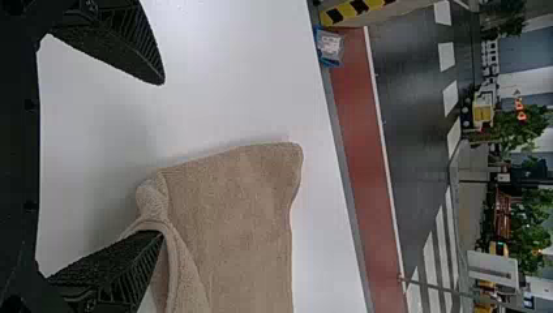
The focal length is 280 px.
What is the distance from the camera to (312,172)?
516 mm

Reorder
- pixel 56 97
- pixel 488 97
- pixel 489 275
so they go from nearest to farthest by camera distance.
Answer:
pixel 56 97, pixel 489 275, pixel 488 97

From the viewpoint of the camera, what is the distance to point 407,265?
3.553m

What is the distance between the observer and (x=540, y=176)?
16.528 ft

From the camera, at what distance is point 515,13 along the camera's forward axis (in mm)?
10775

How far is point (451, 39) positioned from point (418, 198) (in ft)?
16.086

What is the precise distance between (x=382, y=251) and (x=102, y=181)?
10.168ft

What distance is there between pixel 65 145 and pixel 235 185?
0.180 meters

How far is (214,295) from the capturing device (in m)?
0.334

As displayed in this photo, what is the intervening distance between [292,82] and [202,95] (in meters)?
0.184

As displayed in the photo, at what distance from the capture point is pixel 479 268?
20.245 feet

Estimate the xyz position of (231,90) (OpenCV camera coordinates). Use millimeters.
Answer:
(-62, -89, 388)

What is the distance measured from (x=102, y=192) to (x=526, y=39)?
607.56 inches

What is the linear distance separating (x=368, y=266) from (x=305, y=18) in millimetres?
2594

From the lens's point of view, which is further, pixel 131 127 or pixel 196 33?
pixel 196 33

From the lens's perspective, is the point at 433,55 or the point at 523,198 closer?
the point at 433,55

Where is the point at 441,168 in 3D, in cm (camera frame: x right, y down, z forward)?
(313.1, 25.7, 533.4)

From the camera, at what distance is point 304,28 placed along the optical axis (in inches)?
20.13

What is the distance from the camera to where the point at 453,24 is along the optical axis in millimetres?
7076

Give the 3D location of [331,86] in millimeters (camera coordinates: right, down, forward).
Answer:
(431, -536, 2203)

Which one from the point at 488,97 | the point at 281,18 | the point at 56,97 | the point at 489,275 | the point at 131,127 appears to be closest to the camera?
the point at 56,97

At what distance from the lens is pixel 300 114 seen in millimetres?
498

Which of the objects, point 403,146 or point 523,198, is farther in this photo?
point 523,198
